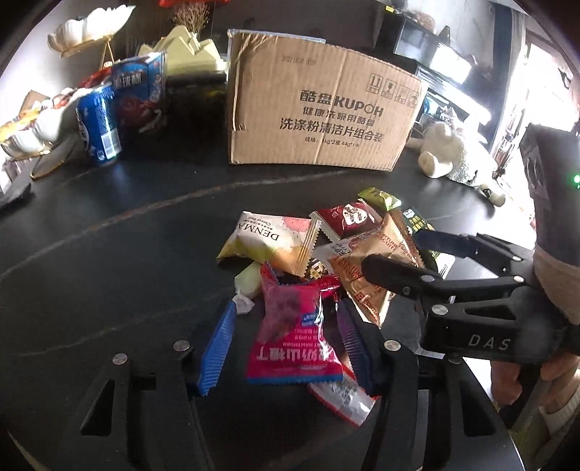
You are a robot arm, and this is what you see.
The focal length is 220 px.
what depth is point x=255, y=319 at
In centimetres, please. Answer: 14.1 cm.
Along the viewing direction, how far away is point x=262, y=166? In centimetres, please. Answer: 24.8 cm.
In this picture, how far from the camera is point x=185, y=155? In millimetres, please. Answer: 244 mm.
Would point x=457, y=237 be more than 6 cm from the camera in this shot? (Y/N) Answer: Y.
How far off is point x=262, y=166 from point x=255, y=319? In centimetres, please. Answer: 17.8 cm.
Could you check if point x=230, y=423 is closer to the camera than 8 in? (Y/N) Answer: Y.
